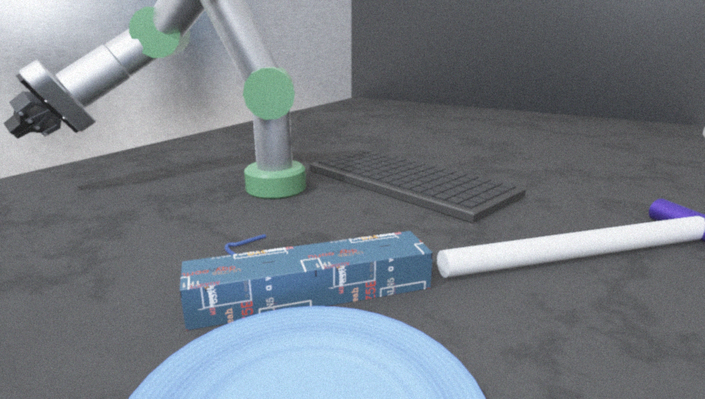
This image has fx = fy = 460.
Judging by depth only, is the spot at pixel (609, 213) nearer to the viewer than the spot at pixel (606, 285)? no
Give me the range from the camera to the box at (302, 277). about 36.3 centimetres
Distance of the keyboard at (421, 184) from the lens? about 62.7 centimetres
